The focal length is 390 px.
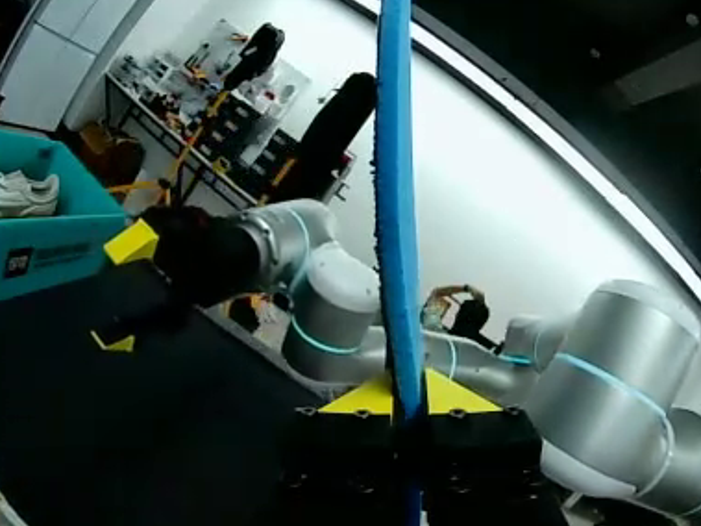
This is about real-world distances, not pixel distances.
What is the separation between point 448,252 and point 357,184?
93.4 centimetres

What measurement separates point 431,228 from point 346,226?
696 millimetres

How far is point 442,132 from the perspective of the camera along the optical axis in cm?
307.8

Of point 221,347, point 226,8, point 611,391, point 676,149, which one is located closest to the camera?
point 611,391

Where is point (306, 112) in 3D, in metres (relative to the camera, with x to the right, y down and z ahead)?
(-0.400, -1.241, 3.091)

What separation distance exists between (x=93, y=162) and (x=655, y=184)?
15.565 feet

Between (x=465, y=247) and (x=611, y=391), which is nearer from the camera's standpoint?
(x=611, y=391)

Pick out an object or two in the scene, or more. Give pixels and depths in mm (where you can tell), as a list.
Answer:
- teal shoebox [4, 252]
- insole [396, 176]: 79 mm

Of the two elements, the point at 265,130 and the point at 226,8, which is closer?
the point at 265,130

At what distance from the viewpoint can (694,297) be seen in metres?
3.027

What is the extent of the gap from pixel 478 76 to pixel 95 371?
9.941 feet

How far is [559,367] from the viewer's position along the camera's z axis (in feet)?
0.917

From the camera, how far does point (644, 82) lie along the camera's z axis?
1.875 metres

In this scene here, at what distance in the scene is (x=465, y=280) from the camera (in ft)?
10.433

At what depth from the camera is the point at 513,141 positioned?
3.064 m

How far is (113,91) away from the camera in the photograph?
2.834 meters

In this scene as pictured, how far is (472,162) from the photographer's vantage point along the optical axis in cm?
309.2

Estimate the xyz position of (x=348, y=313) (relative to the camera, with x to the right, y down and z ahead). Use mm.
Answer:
(-3, 58, 449)
